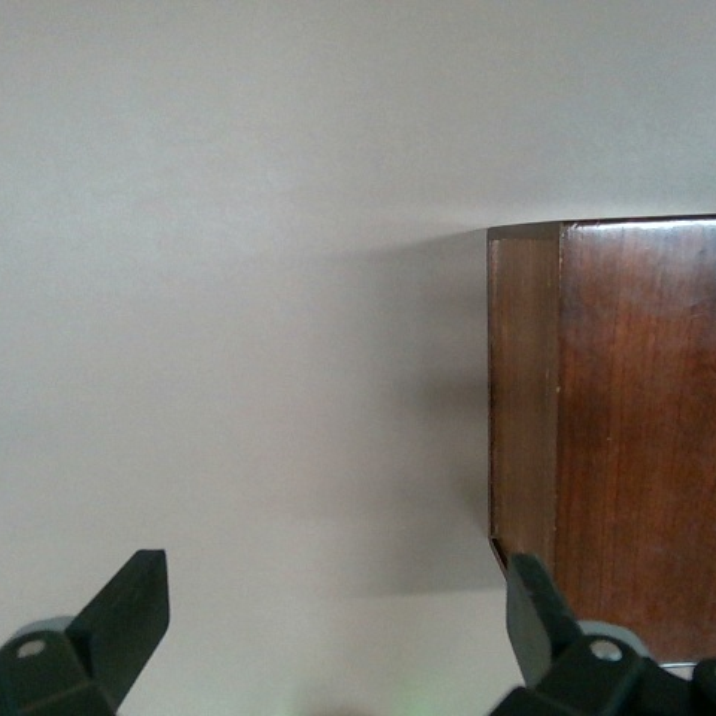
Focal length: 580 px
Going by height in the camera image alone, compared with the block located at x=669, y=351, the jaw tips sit lower.
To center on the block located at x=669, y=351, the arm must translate right.
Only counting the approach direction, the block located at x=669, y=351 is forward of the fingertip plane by 23.8 centimetres.
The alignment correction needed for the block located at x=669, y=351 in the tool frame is 21.4 centimetres to the right and 5.1 centimetres up.
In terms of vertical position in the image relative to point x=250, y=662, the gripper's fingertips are further up.
